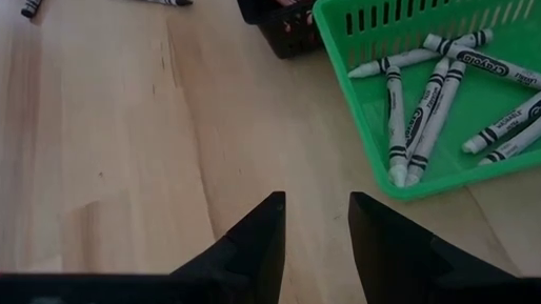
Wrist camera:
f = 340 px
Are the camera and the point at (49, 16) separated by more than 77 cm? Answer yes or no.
no
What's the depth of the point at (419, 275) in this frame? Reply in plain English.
Its depth is about 6.1 cm.
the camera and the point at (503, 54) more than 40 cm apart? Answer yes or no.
no
